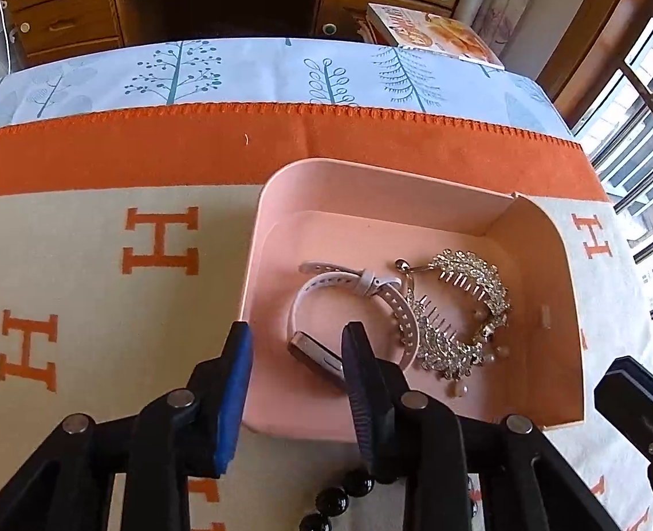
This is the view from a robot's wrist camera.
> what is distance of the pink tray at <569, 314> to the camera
16.5 cm.
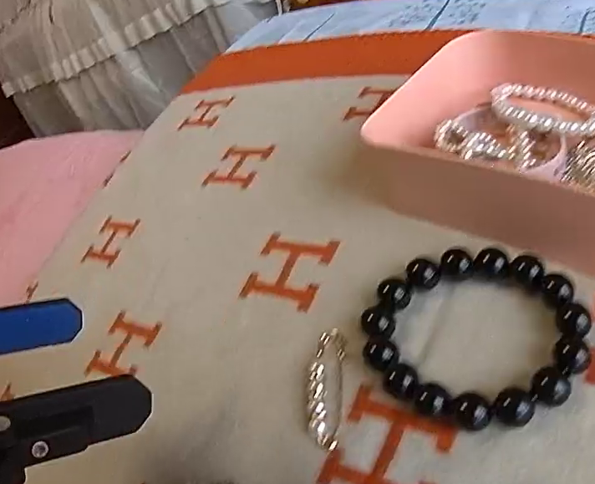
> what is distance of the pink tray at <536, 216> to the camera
19.4 cm.
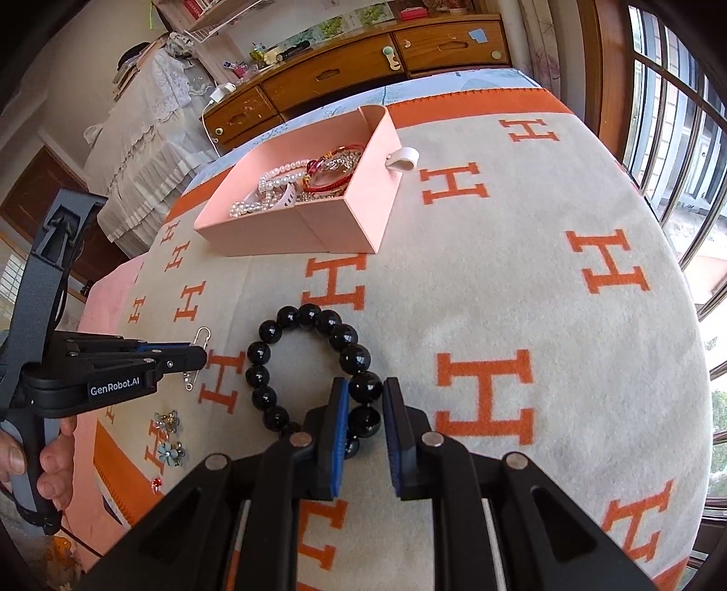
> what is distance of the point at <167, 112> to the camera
78.2 cm.
